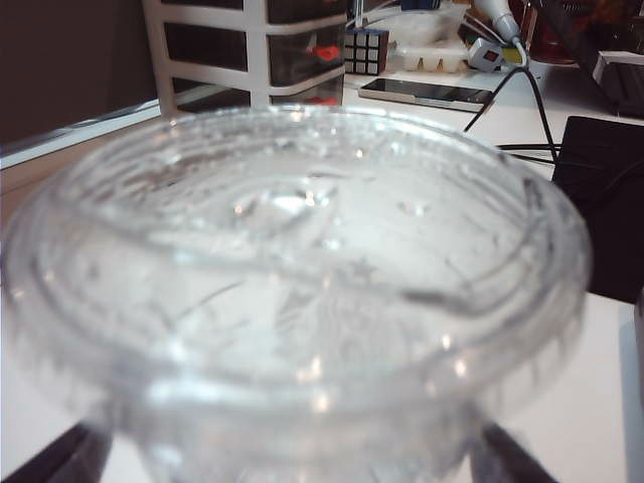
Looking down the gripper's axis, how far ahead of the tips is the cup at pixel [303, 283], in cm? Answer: 15.8 cm or so.
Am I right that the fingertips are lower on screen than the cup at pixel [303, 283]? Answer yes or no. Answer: Yes.
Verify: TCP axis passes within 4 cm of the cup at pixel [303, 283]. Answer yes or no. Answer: no
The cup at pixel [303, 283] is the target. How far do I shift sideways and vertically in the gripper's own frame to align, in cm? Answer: Shift 0.8 cm to the left and 7.1 cm down.
